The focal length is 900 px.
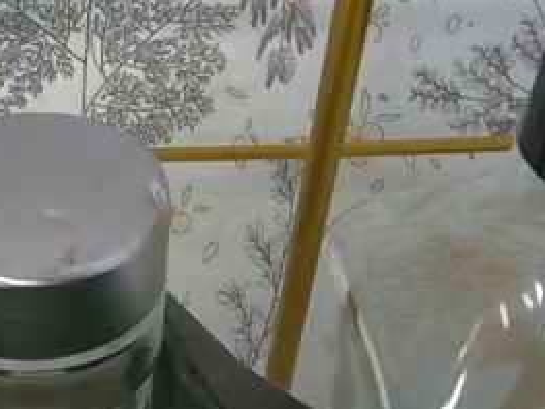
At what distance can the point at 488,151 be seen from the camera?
33.4cm

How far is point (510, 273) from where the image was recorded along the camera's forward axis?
13.3 centimetres

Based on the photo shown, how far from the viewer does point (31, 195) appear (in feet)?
0.325

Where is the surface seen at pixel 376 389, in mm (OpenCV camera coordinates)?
(15, 28, 142)

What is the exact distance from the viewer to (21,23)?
1.002ft

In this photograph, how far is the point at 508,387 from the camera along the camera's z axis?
13.5cm

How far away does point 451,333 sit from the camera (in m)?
0.136

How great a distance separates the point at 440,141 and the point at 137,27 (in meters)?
0.111

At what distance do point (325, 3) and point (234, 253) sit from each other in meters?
0.094

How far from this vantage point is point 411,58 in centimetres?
33.2

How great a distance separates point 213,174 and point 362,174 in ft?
0.167

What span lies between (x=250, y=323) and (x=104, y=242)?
0.217 meters

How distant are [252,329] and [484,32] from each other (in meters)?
0.132

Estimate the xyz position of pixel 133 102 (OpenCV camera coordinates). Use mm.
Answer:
(-49, -36, 310)

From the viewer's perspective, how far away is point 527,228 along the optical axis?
13.1 centimetres

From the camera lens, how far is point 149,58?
0.313 meters

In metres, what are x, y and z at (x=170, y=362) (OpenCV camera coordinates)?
(-0.013, 0.019, 0.110)
